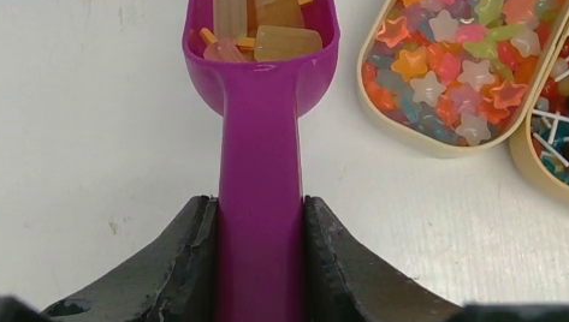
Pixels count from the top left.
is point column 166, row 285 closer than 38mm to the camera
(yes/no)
no
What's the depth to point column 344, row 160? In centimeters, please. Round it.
36cm
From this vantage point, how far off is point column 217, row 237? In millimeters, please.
120mm
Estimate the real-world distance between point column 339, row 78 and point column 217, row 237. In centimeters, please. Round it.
26cm
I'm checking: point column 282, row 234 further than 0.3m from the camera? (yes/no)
no
